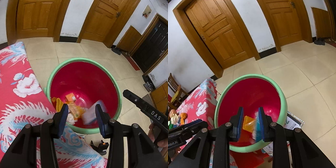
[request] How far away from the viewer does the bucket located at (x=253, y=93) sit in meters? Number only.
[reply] 0.337
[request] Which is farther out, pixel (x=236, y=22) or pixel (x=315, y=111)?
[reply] pixel (x=236, y=22)
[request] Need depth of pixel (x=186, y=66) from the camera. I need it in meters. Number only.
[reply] 1.265
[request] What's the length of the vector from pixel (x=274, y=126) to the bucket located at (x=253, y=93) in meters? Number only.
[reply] 0.265
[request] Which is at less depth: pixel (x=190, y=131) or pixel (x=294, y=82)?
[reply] pixel (x=190, y=131)
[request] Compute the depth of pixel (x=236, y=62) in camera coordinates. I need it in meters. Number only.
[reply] 1.708
